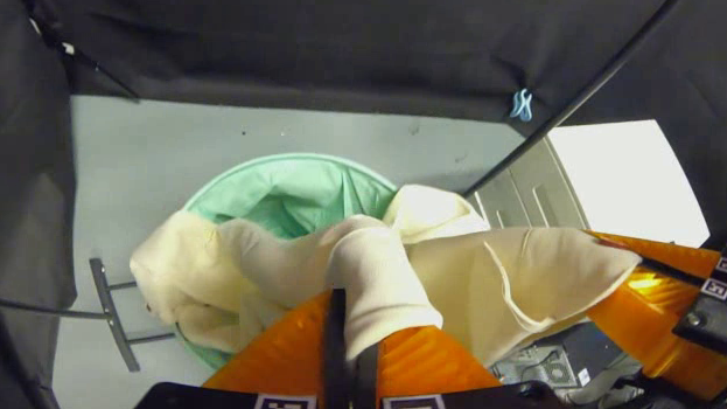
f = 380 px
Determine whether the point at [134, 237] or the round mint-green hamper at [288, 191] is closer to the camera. round mint-green hamper at [288, 191]
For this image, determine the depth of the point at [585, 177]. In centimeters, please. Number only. 59.2
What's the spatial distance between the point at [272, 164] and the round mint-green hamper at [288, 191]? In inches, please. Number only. 3.4
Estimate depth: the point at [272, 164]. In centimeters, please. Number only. 54.9
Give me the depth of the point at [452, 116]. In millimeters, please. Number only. 1331
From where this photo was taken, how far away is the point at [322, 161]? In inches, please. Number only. 22.5
